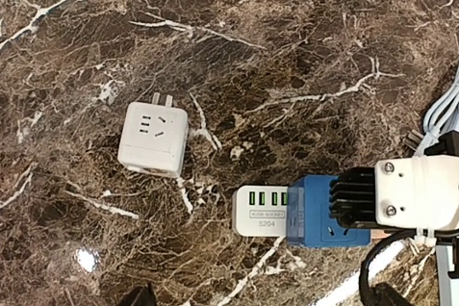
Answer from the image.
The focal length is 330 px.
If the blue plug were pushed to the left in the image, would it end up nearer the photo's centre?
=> Yes
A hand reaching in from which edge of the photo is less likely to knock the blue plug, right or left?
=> Left
